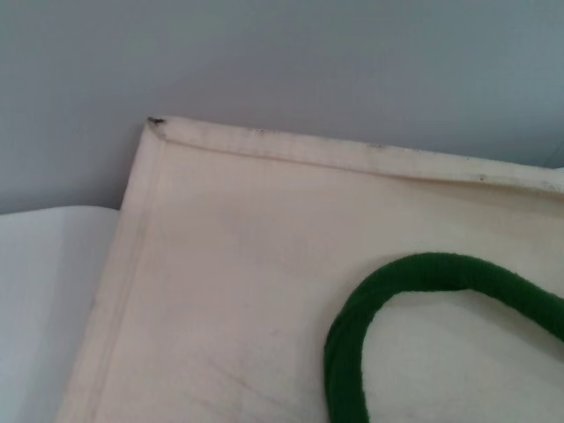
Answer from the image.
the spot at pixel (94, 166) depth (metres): 0.204
